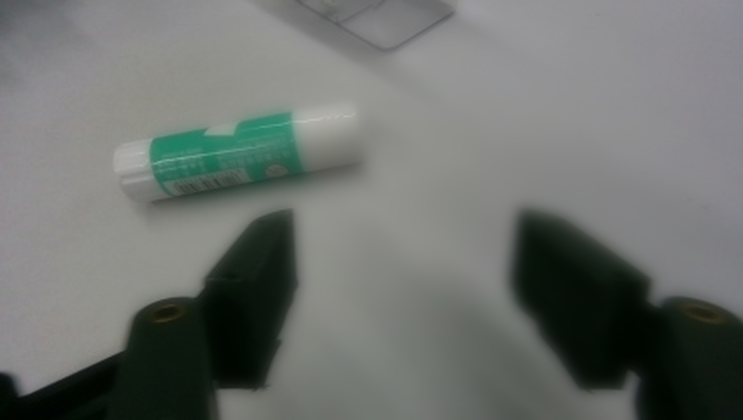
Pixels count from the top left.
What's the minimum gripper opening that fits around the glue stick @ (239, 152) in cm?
Close to 2.4 centimeters.
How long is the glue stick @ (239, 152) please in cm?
close to 9.8 centimeters
